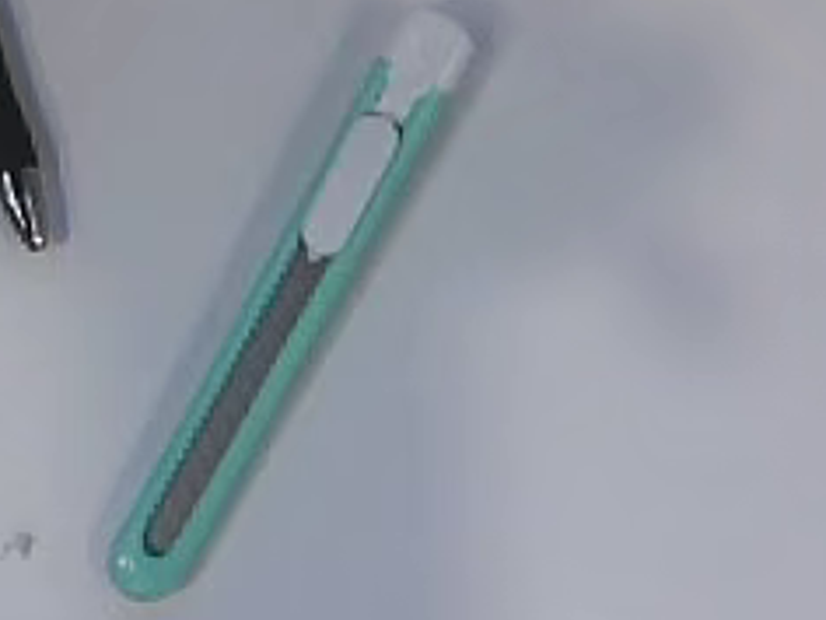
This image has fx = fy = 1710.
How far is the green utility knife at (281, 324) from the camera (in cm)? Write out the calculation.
True size ≈ 12.8 cm
Edges: (131, 597), (449, 21)
Apparent size = √((449 - 131)² + (597 - 21)²) = 658 px
Depth = focal length × true size / apparent size = 1710 × 12.8 / 658 = 33.3 cm
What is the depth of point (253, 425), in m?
0.335
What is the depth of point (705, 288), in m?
0.330
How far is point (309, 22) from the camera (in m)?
0.339
